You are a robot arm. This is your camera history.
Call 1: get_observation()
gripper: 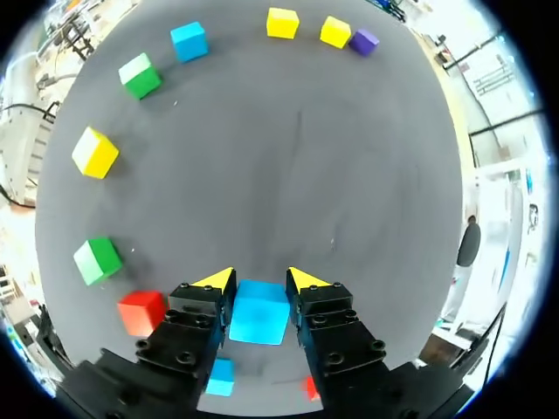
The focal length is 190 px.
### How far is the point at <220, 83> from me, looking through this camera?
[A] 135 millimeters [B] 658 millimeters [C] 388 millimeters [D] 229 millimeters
[A] 135 millimeters

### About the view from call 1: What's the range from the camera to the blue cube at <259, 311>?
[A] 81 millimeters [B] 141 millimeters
[A] 81 millimeters

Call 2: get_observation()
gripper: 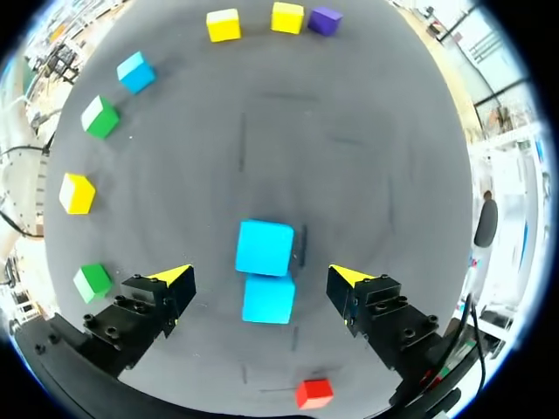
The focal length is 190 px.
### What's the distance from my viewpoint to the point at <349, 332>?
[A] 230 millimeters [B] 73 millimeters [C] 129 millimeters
[C] 129 millimeters

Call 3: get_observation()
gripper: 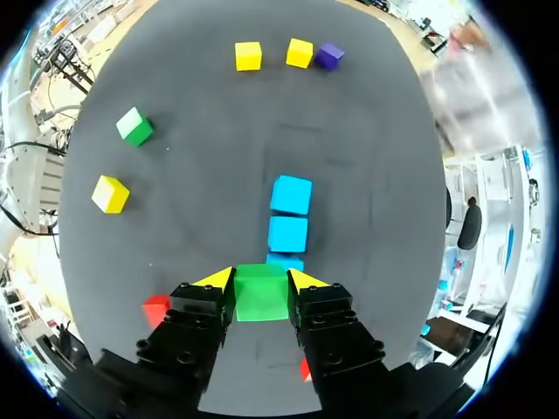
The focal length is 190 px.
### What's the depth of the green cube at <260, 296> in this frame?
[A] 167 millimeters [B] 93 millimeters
[B] 93 millimeters

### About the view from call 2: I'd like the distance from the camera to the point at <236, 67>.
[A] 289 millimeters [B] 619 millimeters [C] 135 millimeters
[C] 135 millimeters

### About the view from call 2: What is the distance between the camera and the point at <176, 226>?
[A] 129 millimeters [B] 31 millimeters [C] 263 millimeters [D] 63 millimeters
[A] 129 millimeters

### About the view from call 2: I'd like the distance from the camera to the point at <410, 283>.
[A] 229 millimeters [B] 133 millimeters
[B] 133 millimeters

